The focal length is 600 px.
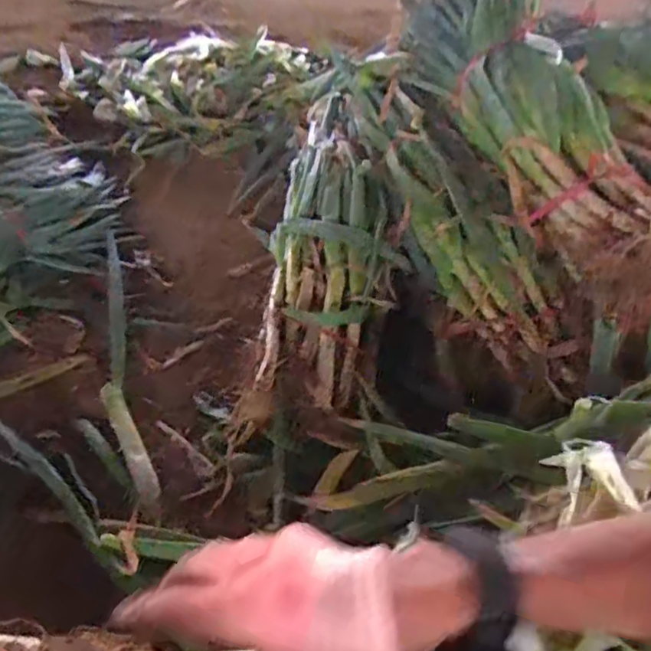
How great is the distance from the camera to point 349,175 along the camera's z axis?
1104mm

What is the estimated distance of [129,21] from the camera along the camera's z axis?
223.3cm

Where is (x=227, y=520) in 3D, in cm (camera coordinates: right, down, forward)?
(-12.9, 25.5, 78.7)

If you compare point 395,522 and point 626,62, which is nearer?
point 395,522

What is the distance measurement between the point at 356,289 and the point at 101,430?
436 millimetres

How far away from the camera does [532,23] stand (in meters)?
1.00

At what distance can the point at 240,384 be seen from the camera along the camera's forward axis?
0.96 m

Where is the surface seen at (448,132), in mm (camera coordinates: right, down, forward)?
(231, -364, 1133)

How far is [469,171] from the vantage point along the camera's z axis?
1.07 meters

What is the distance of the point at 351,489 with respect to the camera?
0.76 meters

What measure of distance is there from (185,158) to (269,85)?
1.269ft

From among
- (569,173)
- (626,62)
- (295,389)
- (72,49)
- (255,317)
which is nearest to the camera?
(295,389)

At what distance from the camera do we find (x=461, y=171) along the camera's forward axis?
42.04 inches

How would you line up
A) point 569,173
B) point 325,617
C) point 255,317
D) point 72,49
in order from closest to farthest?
point 325,617 < point 569,173 < point 255,317 < point 72,49

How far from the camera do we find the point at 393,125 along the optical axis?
112.1 cm

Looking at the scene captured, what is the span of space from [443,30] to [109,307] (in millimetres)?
824

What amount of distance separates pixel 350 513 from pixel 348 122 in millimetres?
780

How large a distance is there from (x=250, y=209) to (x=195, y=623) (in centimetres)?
111.7

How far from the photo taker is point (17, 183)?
1135mm

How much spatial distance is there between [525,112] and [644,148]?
22.2cm

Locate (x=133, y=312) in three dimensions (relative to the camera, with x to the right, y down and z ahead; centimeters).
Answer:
(-34.2, -2.4, 107.3)

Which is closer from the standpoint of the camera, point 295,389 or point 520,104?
point 295,389

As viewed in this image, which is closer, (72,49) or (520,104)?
(520,104)
